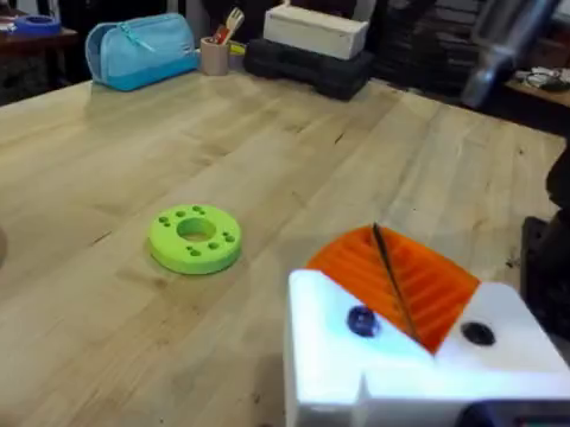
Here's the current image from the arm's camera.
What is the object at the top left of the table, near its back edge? A light blue zippered pouch
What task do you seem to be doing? Probably reaching for the green ring
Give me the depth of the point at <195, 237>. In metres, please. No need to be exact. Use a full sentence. The depth of the point at <195, 237> is 0.43 metres.
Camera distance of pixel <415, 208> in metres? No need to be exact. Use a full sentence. In this image, the depth of pixel <415, 208> is roughly 0.55 metres.
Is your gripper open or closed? It looks closed
